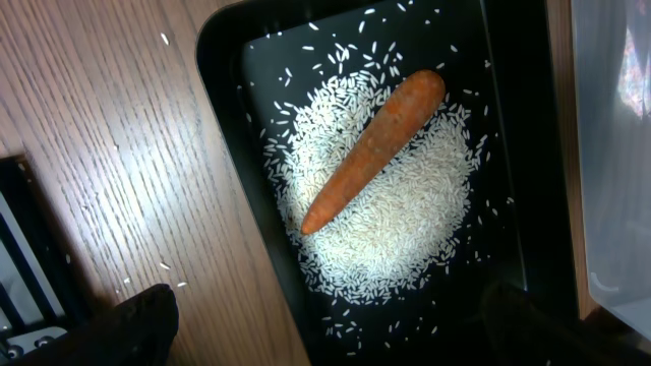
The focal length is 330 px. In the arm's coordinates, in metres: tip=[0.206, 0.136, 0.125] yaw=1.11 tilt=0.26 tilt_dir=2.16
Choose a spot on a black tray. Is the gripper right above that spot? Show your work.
Black tray: pixel (495, 29)
Going straight down, the gripper lands at: (300, 187)
Error right in the image ≈ 0.124 m
Error up in the image ≈ 0.104 m
Image right, in the arm's axes = (cos(yaw), sin(yaw)) = (cos(1.11), sin(1.11)) = (0.445, 0.896)
Image up, in the arm's axes = (-sin(yaw), cos(yaw)) = (-0.896, 0.445)
Move = error right · image right + error up · image up = 0.124 · (0.445, 0.896) + 0.104 · (-0.896, 0.445) = (-0.038, 0.157) m
New position = tip + move = (0.206, 0.136) + (-0.038, 0.157) = (0.168, 0.293) m
Length of the move = √((-0.038)² + 0.157²) = 0.162 m
Lined up (within 0.02 m)? 0.162 ≥ 0.02, so no
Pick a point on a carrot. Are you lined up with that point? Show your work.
Carrot: pixel (412, 103)
Going straight down, the gripper lands at: (300, 187)
Error right in the image ≈ 0.065 m
Error up in the image ≈ 0.057 m
Image right, in the arm's axes = (cos(yaw), sin(yaw)) = (cos(1.11), sin(1.11)) = (0.445, 0.896)
Image up, in the arm's axes = (-sin(yaw), cos(yaw)) = (-0.896, 0.445)
Move = error right · image right + error up · image up = 0.065 · (0.445, 0.896) + 0.057 · (-0.896, 0.445) = (-0.022, 0.084) m
New position = tip + move = (0.206, 0.136) + (-0.022, 0.084) = (0.184, 0.220) m
Length of the move = √((-0.022)² + 0.084²) = 0.087 m
Lined up (within 0.02 m)? 0.087 ≥ 0.02, so no
